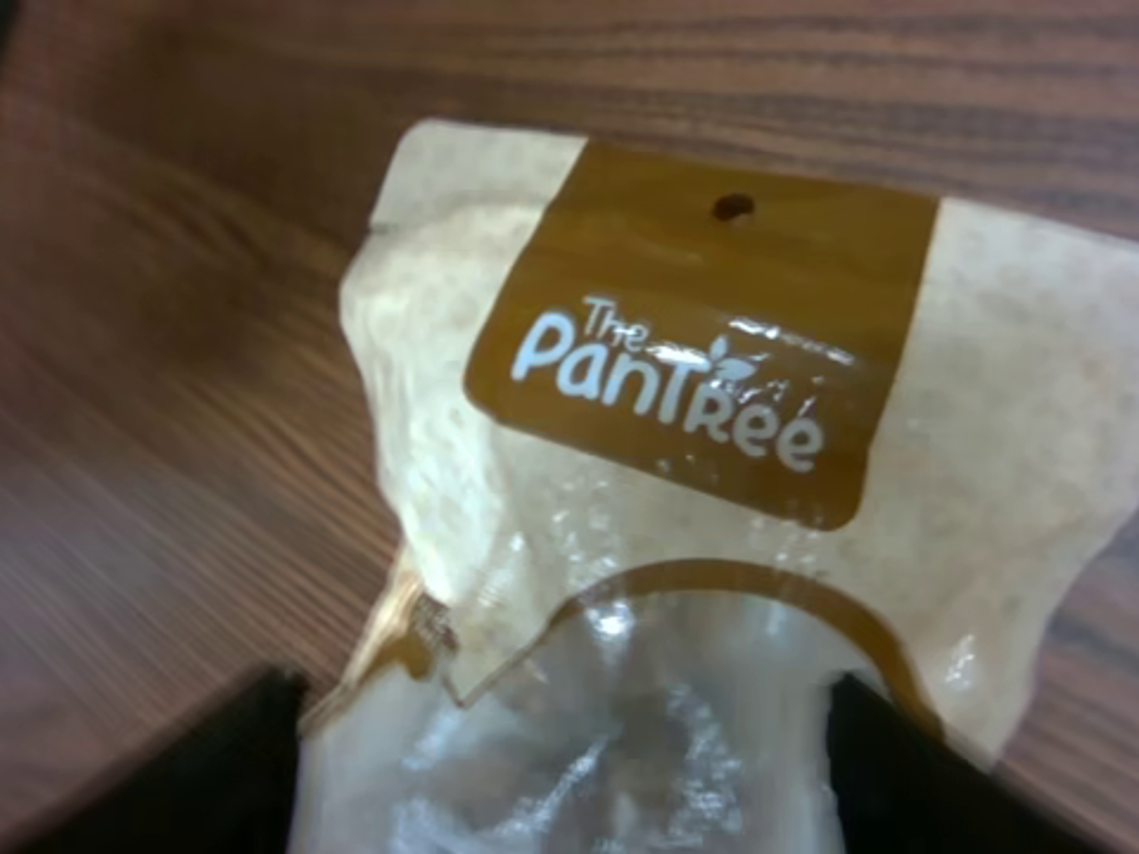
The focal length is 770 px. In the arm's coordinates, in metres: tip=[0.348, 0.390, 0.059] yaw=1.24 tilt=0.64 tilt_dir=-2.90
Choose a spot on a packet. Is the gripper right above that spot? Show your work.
Packet: pixel (770, 402)
Where the gripper would land: (682, 639)
Offset right in the image: about 0.016 m
Offset up in the image: about 0.043 m
Image right, in the arm's axes = (cos(yaw), sin(yaw)) = (cos(1.24), sin(1.24)) = (0.325, 0.946)
Image up, in the arm's axes = (-sin(yaw), cos(yaw)) = (-0.946, 0.325)
Move = offset right * image right + offset up * image up = 0.016 * (0.325, 0.946) + 0.043 * (-0.946, 0.325) = (-0.035, 0.029) m
Goal = tip + move = (0.348, 0.390) + (-0.035, 0.029) = (0.313, 0.419) m
Length of the move = sqrt((-0.035)^2 + 0.029^2) = 0.045 m
Lined up (within 0.02 m)? 0.045 >= 0.02, so no
